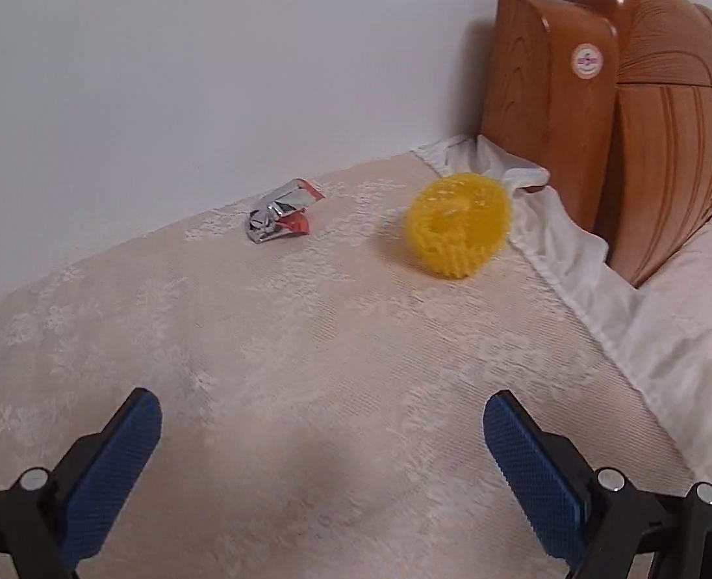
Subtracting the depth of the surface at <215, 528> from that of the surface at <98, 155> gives 87 millimetres.
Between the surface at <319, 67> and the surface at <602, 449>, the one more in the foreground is the surface at <602, 449>.
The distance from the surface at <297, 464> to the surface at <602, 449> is 187 millimetres.
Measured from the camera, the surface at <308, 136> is 351 millimetres away.
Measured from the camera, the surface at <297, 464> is 208 millimetres away.
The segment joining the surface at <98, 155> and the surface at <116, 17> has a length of 117 millimetres.
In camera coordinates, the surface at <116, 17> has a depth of 204 millimetres.
